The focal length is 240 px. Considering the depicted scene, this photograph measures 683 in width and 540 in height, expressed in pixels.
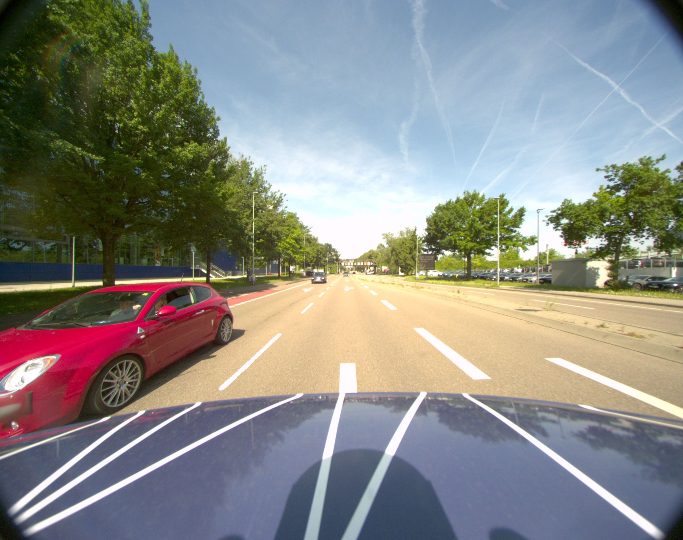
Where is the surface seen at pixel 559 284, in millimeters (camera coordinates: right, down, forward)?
(21670, 1173, 24014)

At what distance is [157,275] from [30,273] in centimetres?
1417

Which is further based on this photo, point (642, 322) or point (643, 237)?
point (643, 237)

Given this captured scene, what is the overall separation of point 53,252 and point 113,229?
32.8 m

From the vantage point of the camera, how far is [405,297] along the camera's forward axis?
14.3 meters

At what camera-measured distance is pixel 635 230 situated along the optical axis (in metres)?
16.9

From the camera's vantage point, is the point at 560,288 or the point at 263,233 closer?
the point at 560,288

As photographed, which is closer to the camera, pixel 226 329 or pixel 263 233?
pixel 226 329

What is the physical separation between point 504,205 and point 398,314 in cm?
3426

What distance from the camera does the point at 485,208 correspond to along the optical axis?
108 ft

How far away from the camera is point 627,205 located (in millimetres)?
14938

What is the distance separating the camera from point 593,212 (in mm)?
15874

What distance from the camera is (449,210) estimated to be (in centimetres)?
3772

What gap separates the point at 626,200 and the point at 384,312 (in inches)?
745

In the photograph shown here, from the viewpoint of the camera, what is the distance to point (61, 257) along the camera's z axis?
34980 millimetres

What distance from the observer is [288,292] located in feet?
64.8

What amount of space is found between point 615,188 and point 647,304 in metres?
8.91

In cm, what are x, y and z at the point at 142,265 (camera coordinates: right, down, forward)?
(-2737, -97, 3271)

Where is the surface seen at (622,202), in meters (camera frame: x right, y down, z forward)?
(17.55, -4.41, 15.05)

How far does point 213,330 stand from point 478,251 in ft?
122

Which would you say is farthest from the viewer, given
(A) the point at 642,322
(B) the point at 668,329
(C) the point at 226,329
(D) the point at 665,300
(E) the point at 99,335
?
(D) the point at 665,300

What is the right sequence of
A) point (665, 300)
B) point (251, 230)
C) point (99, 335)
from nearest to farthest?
1. point (99, 335)
2. point (665, 300)
3. point (251, 230)

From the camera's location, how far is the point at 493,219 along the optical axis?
3225 cm
